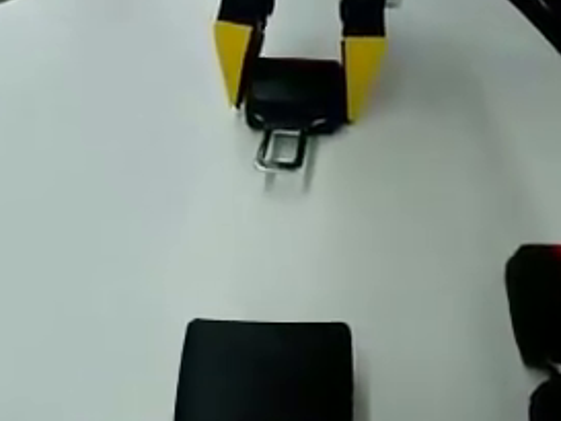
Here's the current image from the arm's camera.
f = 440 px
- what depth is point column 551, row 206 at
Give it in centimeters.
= 19.7
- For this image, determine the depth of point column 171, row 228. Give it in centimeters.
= 19.0
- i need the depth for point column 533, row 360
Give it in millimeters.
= 142
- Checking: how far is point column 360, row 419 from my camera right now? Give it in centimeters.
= 13.1
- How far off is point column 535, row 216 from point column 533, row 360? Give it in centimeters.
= 7.9
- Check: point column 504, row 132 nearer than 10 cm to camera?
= No
